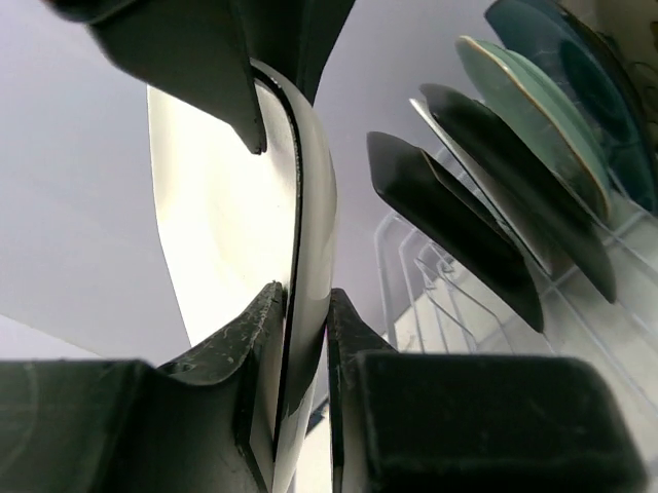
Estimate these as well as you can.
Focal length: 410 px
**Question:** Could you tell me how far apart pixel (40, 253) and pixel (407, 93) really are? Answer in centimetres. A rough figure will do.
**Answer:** roughly 51 cm

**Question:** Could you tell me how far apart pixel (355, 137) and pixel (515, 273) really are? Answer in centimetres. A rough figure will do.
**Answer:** roughly 25 cm

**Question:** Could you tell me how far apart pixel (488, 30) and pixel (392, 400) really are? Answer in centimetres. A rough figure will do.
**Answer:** roughly 51 cm

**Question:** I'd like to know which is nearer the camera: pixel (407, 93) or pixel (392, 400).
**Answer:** pixel (392, 400)

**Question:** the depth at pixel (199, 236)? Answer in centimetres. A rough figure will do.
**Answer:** roughly 24 cm

